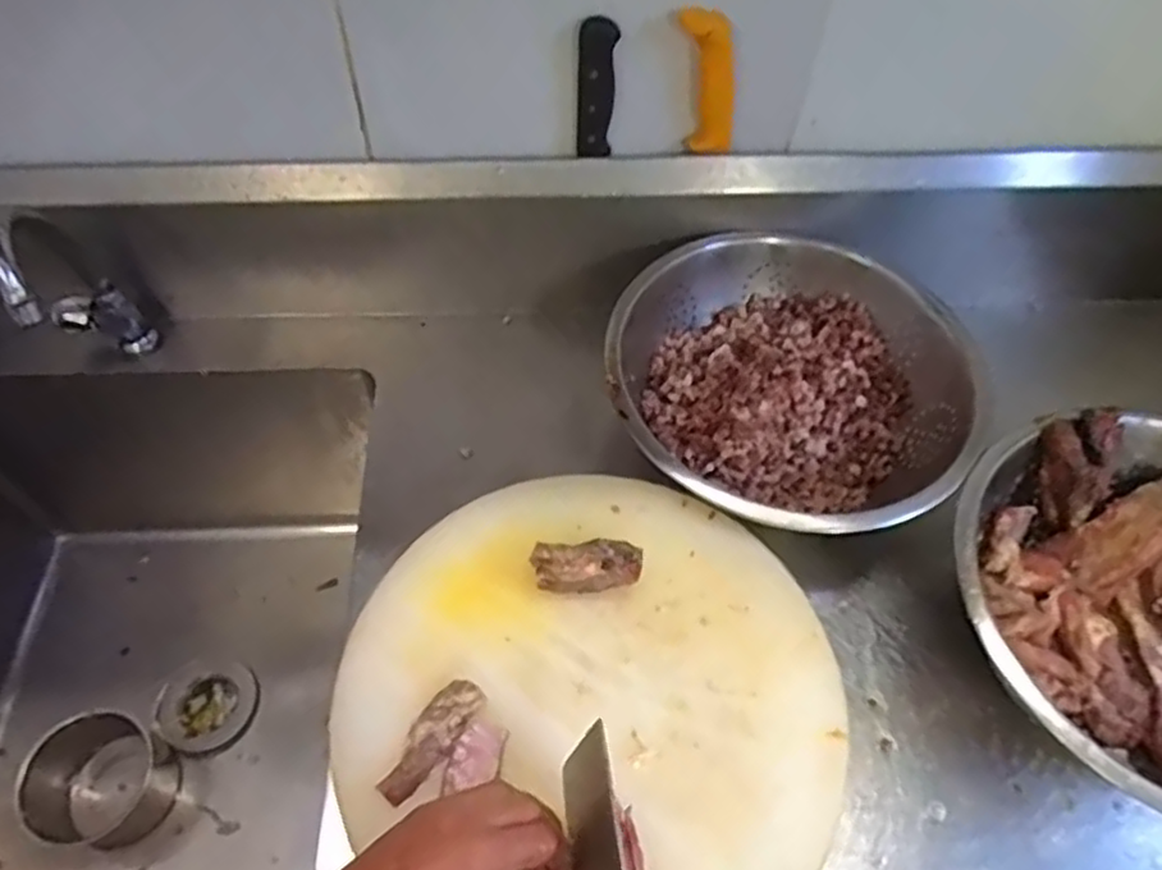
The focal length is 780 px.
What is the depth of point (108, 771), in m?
0.859
